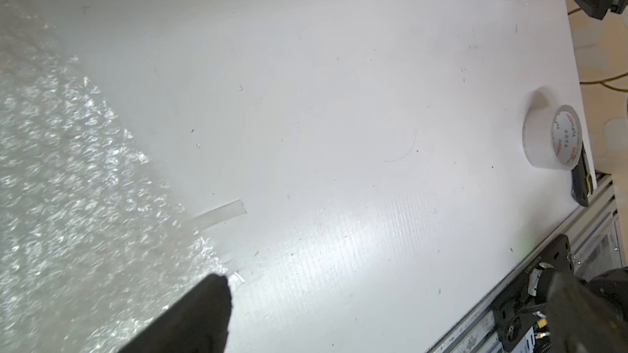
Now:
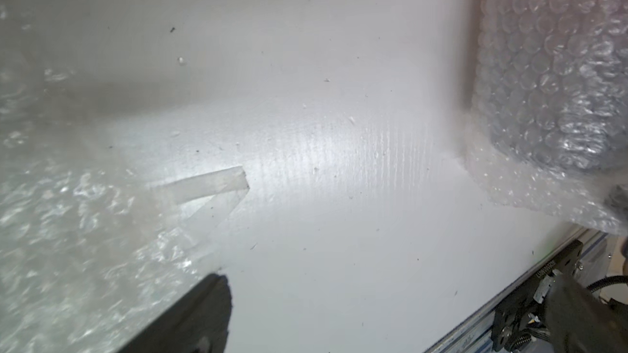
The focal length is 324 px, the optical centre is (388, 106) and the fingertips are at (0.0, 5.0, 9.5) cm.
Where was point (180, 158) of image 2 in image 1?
[203, 198]
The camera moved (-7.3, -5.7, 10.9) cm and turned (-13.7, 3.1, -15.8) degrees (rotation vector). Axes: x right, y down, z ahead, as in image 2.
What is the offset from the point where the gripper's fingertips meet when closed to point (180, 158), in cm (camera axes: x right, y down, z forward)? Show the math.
Match in image 1: (203, 198)
Lens distortion: small, but non-square pixels can throw off triangulation
Depth by eye ~ 13.9 cm
Right of the camera = (x - centre x) * depth / focal length = (180 - 388) * 13.9 / 324 = -8.9 cm
Down from the camera = (y - centre y) * depth / focal length = (158 - 106) * 13.9 / 324 = 2.2 cm
Offset = (right, down, depth) - fingertips = (-8.9, 2.2, 13.9) - (0.0, 5.0, 9.5) = (-8.9, -2.8, 4.4) cm
Would closing now pinch that exact spot? no
